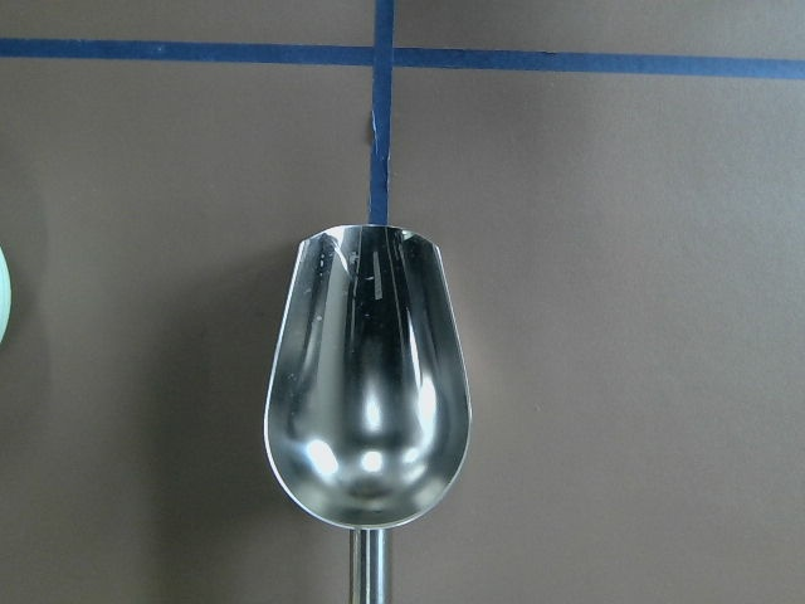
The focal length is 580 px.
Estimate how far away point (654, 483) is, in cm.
31.6
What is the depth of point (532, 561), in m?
0.317
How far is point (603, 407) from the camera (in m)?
0.315
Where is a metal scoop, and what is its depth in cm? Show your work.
Pixel: (367, 409)
Opposite edges: (352, 529), (395, 228)
Size in pixels = √((395 - 352)² + (529 - 228)²) = 304 px
Real size ≈ 14.9 cm
Depth = focal length × real size / size in pixels = 580 × 14.9 / 304 = 28.4 cm
